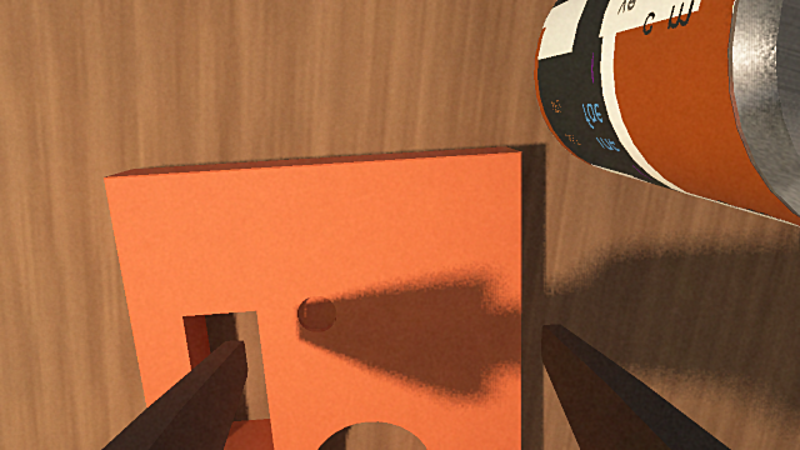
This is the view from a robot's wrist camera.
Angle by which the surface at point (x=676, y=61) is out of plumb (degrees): 0°
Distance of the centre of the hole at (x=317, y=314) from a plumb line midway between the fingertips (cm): 2.5cm
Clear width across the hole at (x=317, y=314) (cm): 1.3cm
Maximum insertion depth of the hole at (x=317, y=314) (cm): 0.3cm
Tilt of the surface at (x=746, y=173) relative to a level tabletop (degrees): 90°
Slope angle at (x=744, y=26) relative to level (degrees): 45°
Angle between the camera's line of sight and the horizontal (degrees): 76°
